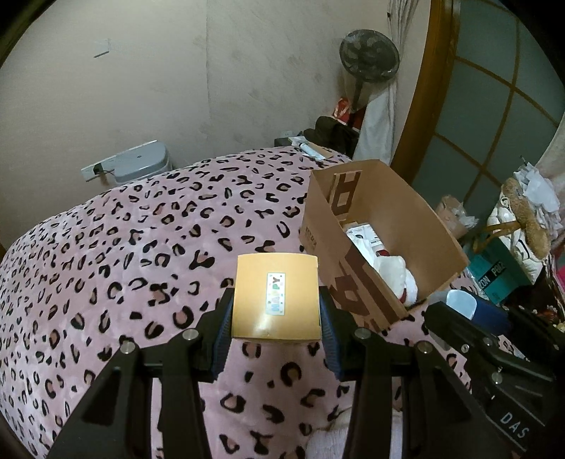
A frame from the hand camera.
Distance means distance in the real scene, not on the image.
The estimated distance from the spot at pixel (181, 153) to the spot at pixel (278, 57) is 79 cm.
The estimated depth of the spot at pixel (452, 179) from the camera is 98 cm.
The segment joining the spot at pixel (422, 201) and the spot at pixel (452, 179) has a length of 115 cm.
